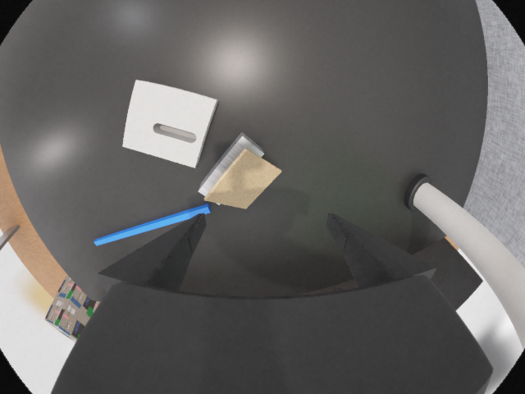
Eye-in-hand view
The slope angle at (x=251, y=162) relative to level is 34°.
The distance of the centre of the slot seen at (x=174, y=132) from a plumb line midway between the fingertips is 109 mm.
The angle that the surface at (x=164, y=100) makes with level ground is 0°.
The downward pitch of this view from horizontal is 60°.
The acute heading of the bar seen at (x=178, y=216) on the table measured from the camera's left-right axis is 15°.
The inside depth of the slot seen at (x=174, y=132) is 23 mm.
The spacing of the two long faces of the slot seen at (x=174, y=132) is 13 mm.
